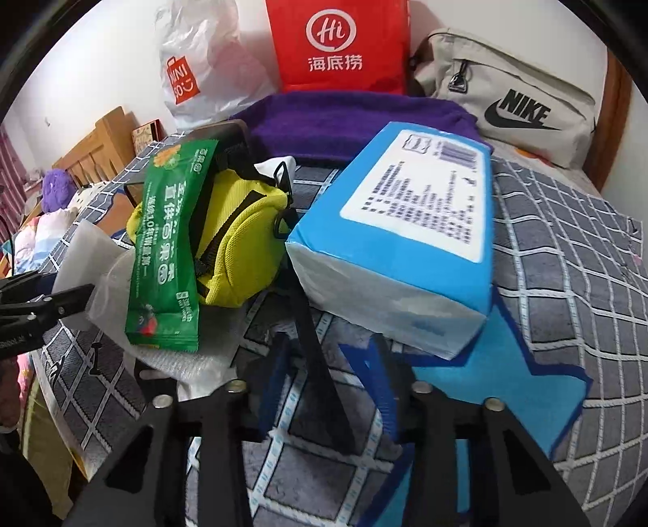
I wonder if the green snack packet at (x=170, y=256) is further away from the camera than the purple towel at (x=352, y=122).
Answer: no
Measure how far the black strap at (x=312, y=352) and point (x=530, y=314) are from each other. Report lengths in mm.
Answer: approx. 142 mm
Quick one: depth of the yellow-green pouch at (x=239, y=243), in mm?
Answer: approx. 105 mm
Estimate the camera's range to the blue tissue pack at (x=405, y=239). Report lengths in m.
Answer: approx. 0.10 m
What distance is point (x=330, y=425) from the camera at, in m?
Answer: approx. 0.10 m
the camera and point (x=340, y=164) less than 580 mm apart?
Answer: yes
